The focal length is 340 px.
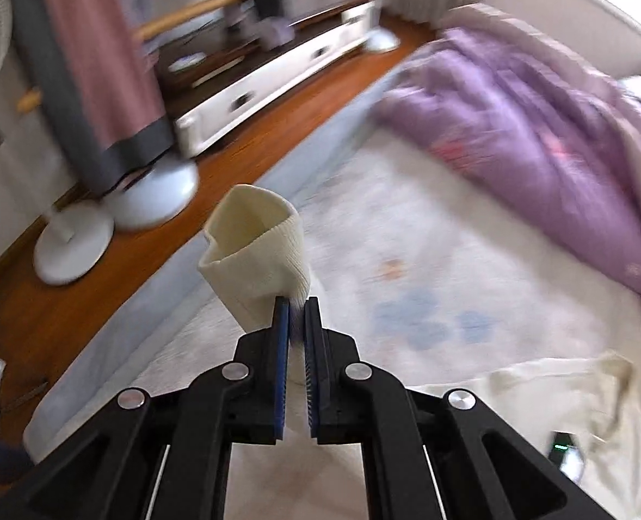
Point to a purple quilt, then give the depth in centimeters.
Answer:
(539, 132), 64.4 centimeters

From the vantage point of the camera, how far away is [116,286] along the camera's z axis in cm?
110.4

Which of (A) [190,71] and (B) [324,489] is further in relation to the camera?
(A) [190,71]

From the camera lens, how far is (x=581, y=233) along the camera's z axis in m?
0.570

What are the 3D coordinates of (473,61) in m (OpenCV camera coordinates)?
(0.448, -0.544, 0.756)

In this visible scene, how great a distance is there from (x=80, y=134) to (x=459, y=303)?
44.95 inches

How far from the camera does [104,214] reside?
121.2 cm

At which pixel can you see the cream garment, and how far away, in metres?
[539, 393], 0.432 metres

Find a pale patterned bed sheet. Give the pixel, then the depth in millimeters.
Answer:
[404,252], 564 millimeters

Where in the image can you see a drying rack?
(191,14)

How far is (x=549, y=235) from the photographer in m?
0.612

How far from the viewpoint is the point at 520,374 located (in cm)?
44.5

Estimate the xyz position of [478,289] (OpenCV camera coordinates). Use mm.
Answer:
(275, 57, 539)

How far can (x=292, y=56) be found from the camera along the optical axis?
1.396m

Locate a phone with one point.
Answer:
(567, 452)

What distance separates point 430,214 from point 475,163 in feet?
0.580

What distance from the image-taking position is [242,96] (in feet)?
4.219

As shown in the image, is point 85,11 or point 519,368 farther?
point 85,11

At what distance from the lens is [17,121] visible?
0.765 meters

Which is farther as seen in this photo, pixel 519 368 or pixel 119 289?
pixel 119 289

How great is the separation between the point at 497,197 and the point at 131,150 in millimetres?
1165

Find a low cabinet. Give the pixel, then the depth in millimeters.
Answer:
(283,73), 1424 millimeters

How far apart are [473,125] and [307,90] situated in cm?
131.5
